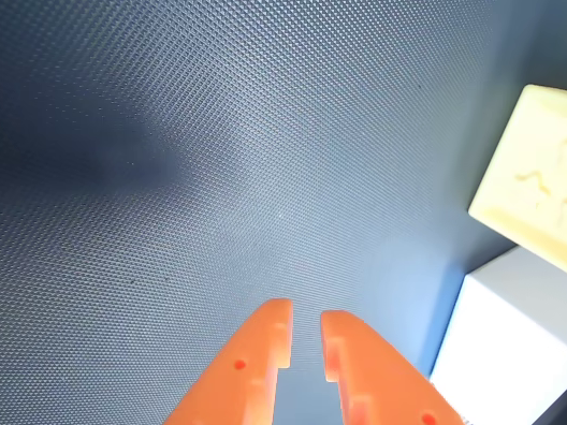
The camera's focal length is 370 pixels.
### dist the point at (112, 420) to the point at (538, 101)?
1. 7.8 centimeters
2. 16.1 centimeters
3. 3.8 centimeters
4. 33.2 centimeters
4

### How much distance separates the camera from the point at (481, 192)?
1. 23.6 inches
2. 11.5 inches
2

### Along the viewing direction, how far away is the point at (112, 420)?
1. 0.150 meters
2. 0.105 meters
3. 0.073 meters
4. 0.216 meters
4

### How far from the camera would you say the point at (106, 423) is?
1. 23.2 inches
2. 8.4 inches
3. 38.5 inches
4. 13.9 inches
2

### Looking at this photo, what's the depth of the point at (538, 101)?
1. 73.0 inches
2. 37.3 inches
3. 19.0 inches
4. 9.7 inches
4

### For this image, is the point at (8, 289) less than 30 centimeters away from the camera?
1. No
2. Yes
2

